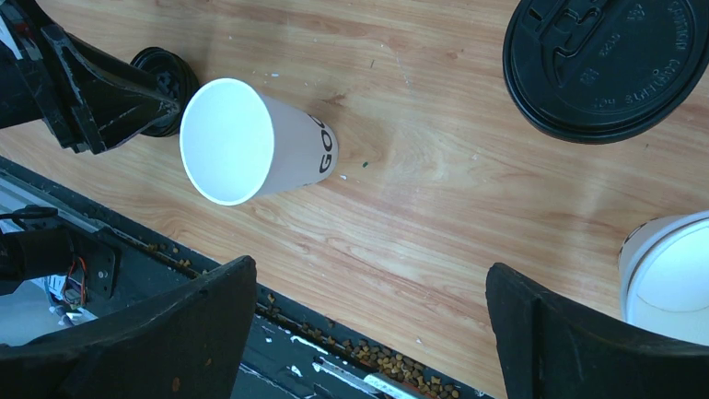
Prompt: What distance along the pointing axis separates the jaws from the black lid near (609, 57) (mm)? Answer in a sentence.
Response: In the gripper's forward direction, the gap from the tips to the black lid near (609, 57) measures 88 mm.

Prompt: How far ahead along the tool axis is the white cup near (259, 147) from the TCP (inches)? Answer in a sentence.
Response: In the pointing direction, the distance still to close between the jaws and the white cup near (259, 147) is 5.3 in.

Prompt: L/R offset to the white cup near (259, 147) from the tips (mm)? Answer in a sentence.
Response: The arm's lateral step to align the jaws with the white cup near (259, 147) is 84 mm to the left.

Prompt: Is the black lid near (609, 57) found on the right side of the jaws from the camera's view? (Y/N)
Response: Y.

